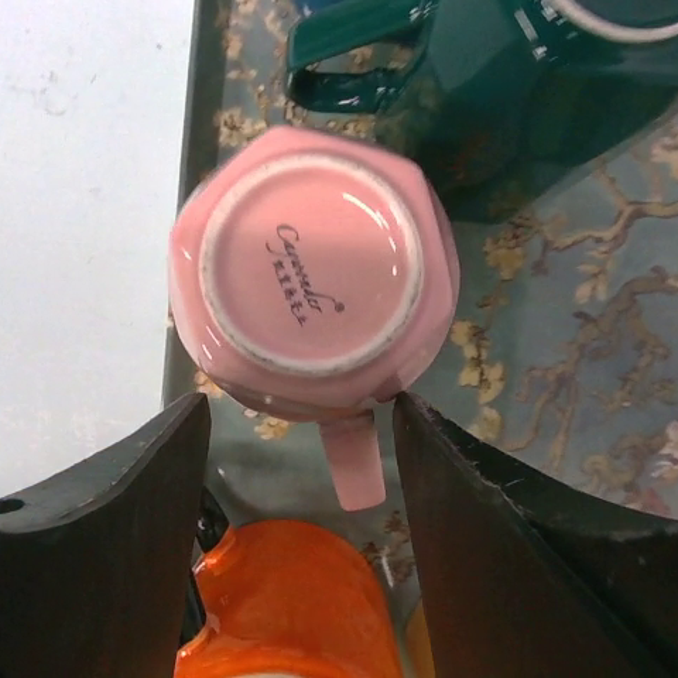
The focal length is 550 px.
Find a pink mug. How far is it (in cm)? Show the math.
Pixel: (315, 257)
Opposite edges: (261, 410), (362, 142)
Apparent span = √((362 − 261)² + (410 − 142)²) = 286 px
Physical span ≈ 6.5 cm
Depth = focal length × physical span ÷ apparent span = 550 × 6.5 ÷ 286 = 12.5 cm
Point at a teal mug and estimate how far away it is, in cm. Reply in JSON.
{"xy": [513, 92], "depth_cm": 13.2}
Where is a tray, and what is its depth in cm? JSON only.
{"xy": [595, 359], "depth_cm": 22.9}
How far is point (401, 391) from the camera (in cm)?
14.0
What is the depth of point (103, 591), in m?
0.07
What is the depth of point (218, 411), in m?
0.23
